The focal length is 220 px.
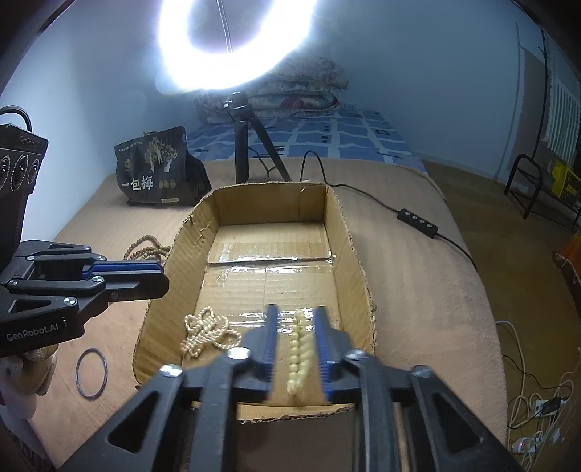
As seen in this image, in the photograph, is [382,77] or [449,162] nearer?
[382,77]

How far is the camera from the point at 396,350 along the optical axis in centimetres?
18.5

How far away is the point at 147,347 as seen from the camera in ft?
0.466

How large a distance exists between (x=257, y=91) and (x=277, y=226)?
0.950m

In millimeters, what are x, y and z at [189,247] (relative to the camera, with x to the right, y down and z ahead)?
(-120, -5, 240)

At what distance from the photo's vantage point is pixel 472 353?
166 millimetres

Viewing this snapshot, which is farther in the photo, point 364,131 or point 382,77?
point 382,77

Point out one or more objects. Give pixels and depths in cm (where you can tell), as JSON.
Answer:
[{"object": "pale bead bracelet", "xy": [300, 349]}, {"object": "open cardboard box", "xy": [345, 232], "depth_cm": 21.9}, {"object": "long brown bead necklace", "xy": [145, 249]}, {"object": "thin bangle", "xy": [91, 374]}, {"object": "black bag", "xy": [160, 171], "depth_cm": 36.3}, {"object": "cream pearl necklace", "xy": [207, 330]}]

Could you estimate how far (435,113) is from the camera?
110.8 centimetres

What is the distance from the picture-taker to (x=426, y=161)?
4.528 feet

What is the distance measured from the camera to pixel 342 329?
200 mm

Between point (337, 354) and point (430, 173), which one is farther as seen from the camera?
point (430, 173)

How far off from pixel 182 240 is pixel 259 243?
0.331 feet

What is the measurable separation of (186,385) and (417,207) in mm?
419

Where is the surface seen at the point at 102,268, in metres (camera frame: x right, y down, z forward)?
(-0.117, 0.010, 0.101)

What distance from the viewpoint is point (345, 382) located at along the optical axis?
2.69 inches

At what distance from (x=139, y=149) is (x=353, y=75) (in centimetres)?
139.4

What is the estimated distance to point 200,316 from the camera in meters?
0.214
